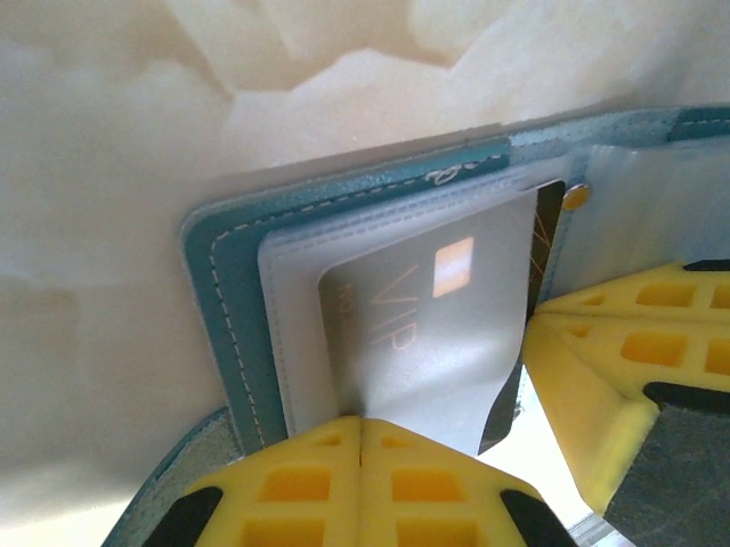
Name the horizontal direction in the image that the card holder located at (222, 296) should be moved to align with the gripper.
Right.
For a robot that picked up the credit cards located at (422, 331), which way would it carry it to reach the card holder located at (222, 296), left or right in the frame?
Left.
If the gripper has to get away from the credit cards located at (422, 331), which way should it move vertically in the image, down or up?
Down.
